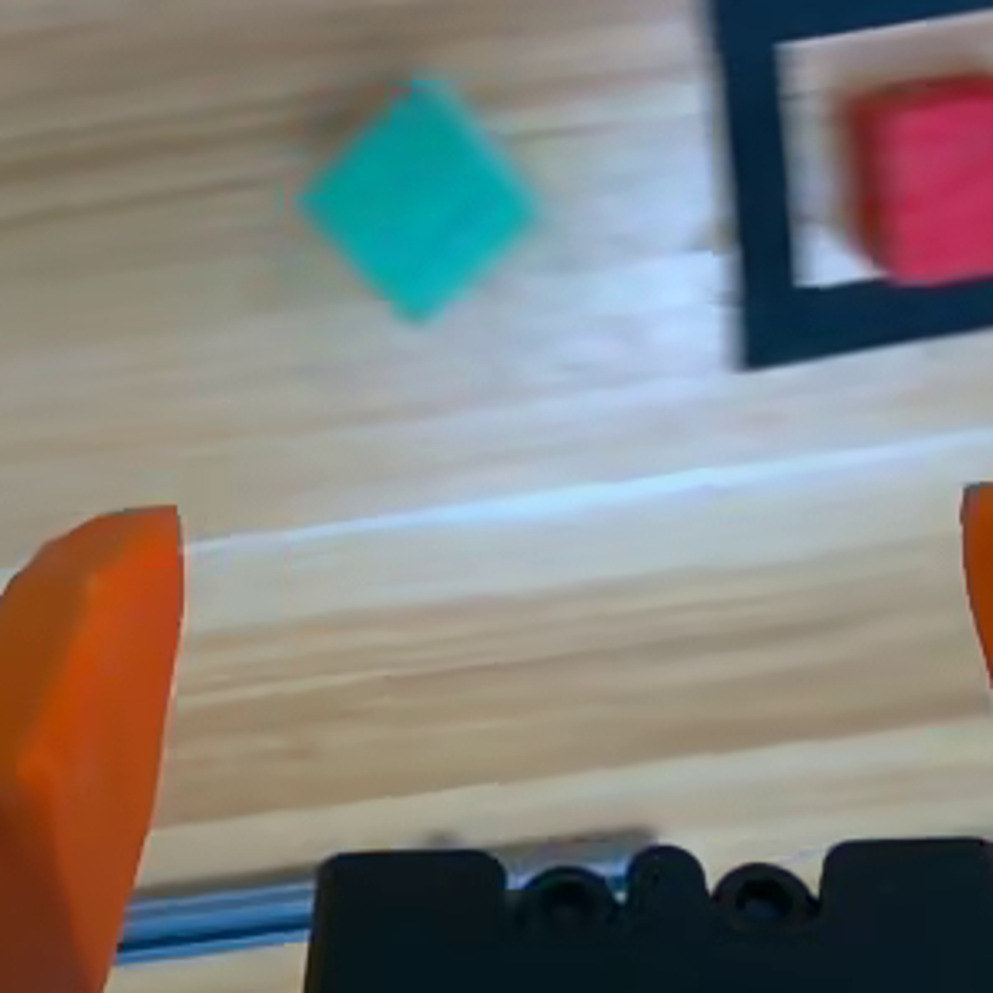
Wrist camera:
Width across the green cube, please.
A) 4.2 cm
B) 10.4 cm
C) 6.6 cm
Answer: A
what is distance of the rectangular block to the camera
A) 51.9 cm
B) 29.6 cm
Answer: B
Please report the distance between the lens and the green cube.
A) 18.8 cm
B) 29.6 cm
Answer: B
